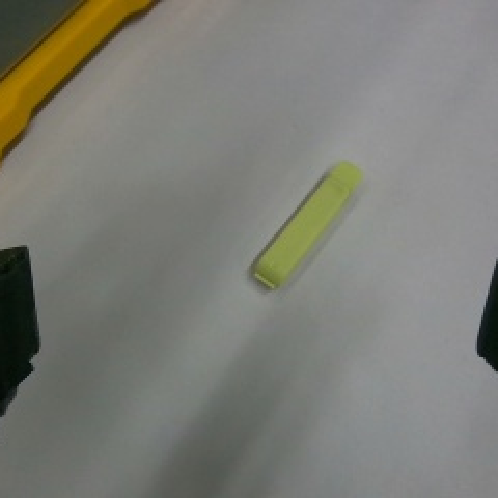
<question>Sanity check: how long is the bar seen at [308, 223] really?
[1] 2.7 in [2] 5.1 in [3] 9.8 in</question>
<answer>[1]</answer>
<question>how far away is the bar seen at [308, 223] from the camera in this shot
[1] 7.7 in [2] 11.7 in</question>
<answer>[1]</answer>
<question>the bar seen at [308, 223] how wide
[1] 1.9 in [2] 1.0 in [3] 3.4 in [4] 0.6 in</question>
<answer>[4]</answer>
